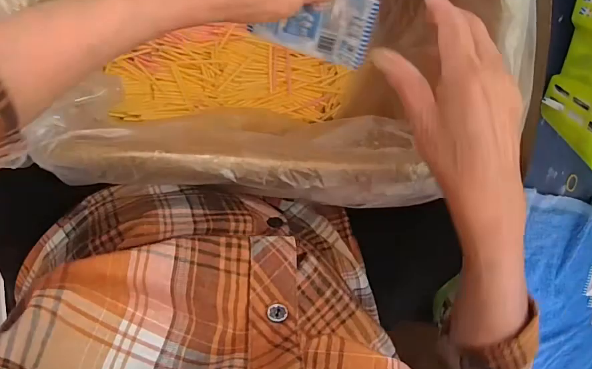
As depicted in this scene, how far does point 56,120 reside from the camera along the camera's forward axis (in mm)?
257

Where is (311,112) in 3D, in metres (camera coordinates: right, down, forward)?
(0.021, -0.091, 0.520)

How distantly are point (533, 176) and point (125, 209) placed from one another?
0.409 metres

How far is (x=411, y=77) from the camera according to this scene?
249 mm

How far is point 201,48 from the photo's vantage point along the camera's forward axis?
18.40 inches

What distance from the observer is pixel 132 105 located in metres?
0.454

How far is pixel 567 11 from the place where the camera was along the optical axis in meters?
0.353

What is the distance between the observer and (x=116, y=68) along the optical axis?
45.3 centimetres

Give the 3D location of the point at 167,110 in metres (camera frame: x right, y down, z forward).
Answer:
(-0.153, -0.087, 0.468)

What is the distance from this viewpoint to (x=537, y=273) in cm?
44.3

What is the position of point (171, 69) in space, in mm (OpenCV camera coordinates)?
(-148, -138, 463)

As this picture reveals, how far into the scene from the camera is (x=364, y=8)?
299 mm

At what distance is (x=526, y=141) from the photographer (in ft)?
1.211
